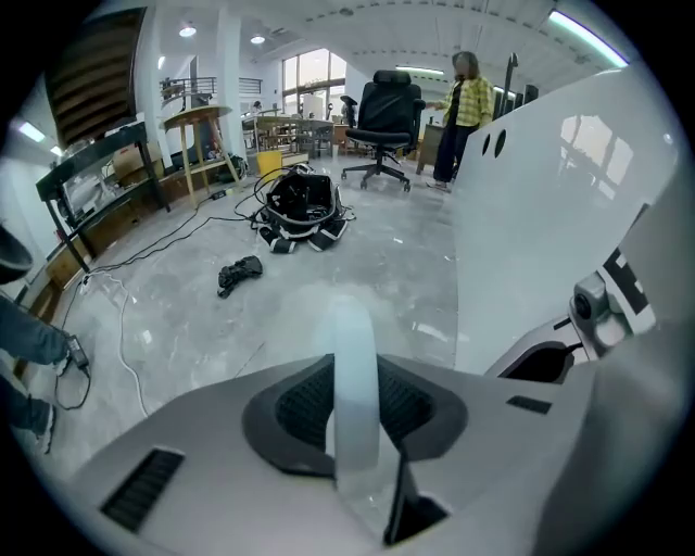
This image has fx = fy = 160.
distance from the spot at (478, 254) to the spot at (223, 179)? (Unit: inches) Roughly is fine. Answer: about 94 inches
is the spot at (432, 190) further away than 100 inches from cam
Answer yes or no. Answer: no
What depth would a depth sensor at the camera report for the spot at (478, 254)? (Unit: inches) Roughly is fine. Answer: about 15 inches
